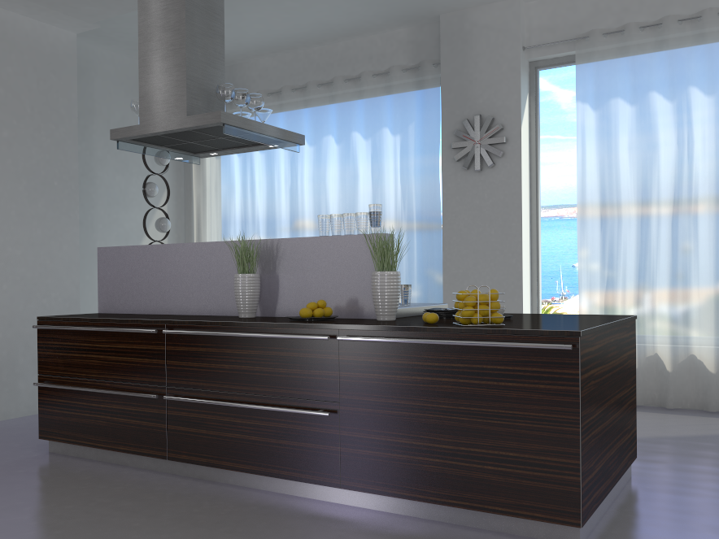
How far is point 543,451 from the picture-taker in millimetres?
2857

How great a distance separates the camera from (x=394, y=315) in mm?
3603

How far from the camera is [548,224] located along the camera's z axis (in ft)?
21.3

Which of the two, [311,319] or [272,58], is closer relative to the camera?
[311,319]

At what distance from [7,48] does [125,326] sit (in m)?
2.96

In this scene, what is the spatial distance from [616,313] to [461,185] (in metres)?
1.75

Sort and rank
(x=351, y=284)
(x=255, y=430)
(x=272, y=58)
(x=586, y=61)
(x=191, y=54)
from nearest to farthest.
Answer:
(x=255, y=430) < (x=351, y=284) < (x=191, y=54) < (x=586, y=61) < (x=272, y=58)

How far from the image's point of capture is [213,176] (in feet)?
26.8

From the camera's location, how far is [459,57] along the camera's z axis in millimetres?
6626

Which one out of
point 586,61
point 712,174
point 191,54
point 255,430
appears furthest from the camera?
point 586,61

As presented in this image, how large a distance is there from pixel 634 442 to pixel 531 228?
3.02m

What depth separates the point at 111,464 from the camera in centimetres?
413

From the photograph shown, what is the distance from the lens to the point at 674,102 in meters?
5.77

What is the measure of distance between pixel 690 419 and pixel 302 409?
339cm

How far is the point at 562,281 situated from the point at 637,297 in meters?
0.71

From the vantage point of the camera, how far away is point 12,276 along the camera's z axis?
18.4 feet

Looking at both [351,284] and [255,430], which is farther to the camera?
[351,284]

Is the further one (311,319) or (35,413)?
(35,413)

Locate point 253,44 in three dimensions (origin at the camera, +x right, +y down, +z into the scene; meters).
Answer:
(-1.09, -2.32, 7.45)

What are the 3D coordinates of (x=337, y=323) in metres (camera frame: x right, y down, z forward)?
(-0.11, 0.26, 3.37)

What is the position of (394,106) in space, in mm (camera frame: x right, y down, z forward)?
(339, -1573, 6993)

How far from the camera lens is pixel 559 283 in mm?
6441

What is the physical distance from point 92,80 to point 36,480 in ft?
15.8
